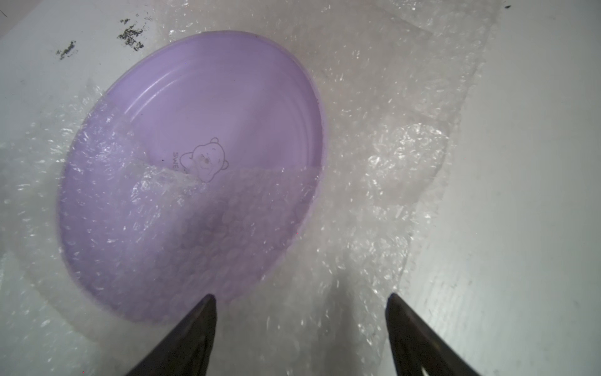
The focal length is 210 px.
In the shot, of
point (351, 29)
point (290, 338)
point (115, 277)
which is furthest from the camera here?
point (351, 29)

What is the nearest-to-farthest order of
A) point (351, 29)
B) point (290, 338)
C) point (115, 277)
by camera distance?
1. point (290, 338)
2. point (115, 277)
3. point (351, 29)

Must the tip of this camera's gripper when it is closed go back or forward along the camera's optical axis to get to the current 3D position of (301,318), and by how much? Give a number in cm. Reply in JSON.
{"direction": "forward", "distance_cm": 3.2}

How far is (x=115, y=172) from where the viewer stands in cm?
17.8

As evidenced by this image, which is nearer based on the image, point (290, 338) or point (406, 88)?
point (290, 338)

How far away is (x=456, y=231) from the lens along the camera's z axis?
12.8cm

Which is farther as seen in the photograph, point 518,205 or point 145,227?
point 145,227

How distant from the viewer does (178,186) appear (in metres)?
0.16

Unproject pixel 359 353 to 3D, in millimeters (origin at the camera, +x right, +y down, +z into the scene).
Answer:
(34, 89, 117)

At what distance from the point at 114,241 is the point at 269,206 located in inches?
4.65

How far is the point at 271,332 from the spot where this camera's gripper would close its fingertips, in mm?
50

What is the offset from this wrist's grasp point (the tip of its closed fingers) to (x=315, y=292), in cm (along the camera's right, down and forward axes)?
(1.0, 1.2, 3.5)

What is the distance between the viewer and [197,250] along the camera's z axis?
14.8 centimetres

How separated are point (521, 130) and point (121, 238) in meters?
0.29

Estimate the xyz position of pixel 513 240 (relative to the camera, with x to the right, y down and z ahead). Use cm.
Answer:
(12.4, 3.1, 12.2)

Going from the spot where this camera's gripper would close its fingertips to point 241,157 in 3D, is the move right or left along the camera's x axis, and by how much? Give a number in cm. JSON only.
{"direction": "left", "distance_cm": 4.5}

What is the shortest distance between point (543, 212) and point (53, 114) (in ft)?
1.43

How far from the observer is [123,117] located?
184mm

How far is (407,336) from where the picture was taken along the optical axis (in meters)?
0.08

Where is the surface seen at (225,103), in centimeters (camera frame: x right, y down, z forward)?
(-6.5, -6.5, 18.5)

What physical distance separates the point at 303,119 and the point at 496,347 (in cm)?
17.1

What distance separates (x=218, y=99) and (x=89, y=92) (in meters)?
0.17

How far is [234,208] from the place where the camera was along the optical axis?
0.15 metres

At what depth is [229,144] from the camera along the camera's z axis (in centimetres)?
17.0

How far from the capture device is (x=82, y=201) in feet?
0.53

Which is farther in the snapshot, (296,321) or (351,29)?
(351,29)

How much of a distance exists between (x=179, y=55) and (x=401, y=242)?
226 millimetres
